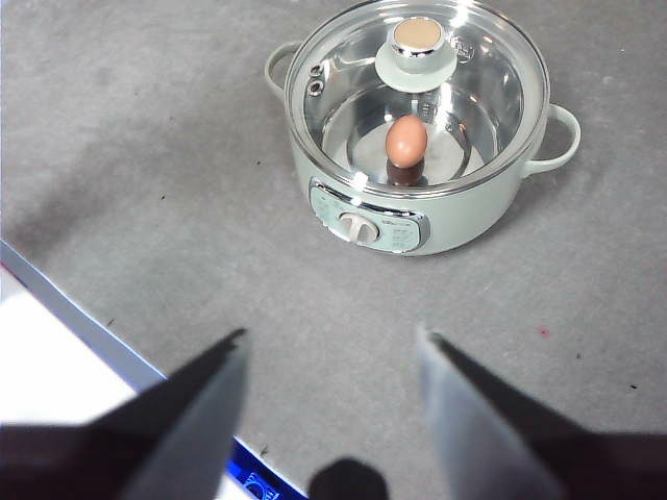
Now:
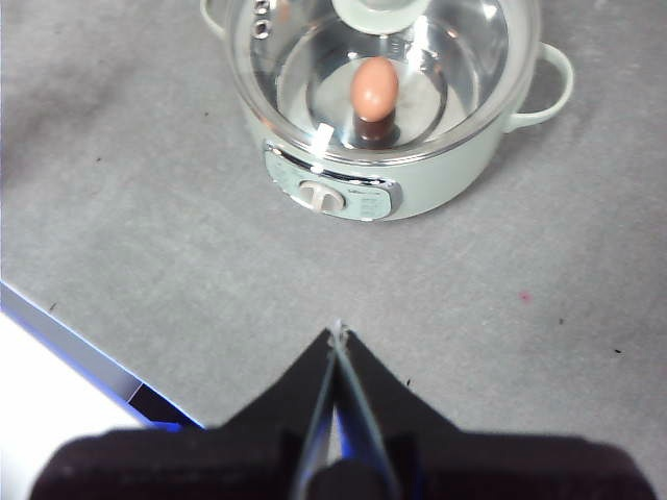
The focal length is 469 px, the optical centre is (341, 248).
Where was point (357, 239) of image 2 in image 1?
[387, 273]
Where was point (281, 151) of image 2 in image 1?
[326, 186]
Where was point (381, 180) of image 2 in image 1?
[412, 213]
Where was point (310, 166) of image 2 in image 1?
[350, 198]
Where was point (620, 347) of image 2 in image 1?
[636, 383]
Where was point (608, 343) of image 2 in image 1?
[623, 378]
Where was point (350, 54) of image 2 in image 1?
[386, 116]
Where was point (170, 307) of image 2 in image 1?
[215, 327]
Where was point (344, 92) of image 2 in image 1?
[380, 145]
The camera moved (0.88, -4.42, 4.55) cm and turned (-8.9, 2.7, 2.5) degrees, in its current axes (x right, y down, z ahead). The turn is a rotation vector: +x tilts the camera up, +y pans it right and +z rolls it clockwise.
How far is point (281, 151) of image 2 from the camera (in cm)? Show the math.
In image 1: (326, 186)
Lens distortion: small
Corrected for the turn = (326, 186) rotated by (8.9, -2.7, -2.5) degrees = (298, 111)
Shift in y = 111 - 151 = -40 px
Pixels from centre = 111 - 248 = -137 px
Depth = (focal length · move down - pixels from centre · move ahead) / shift = (469 · (-4.42) - (-137) · 4.55) / (-40) = (-2072.98 - (-623.35)) / (-40) = -1449.63 / (-40) = 36.2 cm
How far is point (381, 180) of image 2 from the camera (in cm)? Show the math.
In image 1: (412, 213)
Lens distortion: small
Corrected for the turn = (412, 213) rotated by (8.9, -2.7, -2.5) degrees = (388, 136)
Shift in y = 136 - 180 = -44 px
Pixels from centre = 136 - 248 = -112 px
Depth = (focal length · move down - pixels from centre · move ahead) / shift = (469 · (-4.42) - (-112) · 4.55) / (-44) = (-2072.98 - (-509.6)) / (-44) = -1563.38 / (-44) = 35.5 cm
